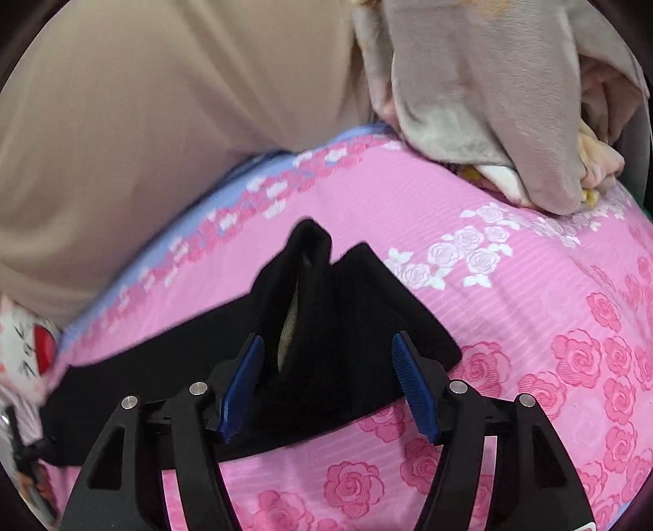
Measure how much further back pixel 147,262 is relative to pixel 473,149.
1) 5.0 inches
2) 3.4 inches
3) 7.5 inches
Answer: 3
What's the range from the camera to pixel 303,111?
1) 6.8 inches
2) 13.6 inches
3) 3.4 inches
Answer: 2
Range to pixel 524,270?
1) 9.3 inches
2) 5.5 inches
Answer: 2
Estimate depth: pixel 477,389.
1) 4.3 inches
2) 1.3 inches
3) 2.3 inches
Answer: 1
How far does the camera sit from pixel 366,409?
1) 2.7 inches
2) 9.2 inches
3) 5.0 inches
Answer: 3
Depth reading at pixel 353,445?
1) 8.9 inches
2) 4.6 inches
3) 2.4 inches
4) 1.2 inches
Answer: 2
